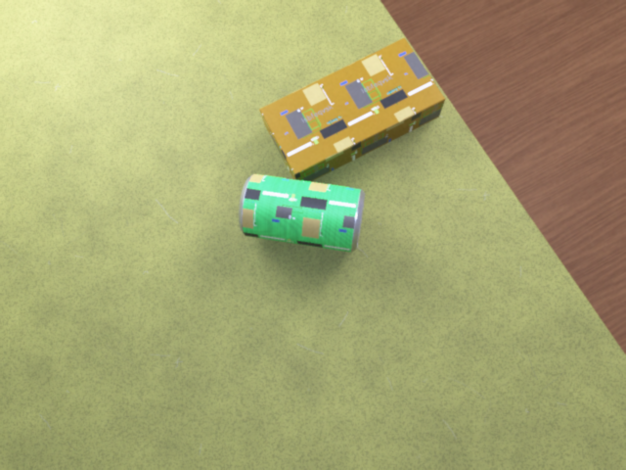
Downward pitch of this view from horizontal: 75°
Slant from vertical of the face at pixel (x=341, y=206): 84°
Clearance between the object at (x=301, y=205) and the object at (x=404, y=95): 0.4 cm
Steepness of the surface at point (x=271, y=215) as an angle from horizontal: 30°
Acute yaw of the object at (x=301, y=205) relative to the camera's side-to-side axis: 10°
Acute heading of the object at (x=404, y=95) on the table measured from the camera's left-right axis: 27°
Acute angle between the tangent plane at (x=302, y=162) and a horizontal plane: 0°
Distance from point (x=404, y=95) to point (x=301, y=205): 17.1 cm
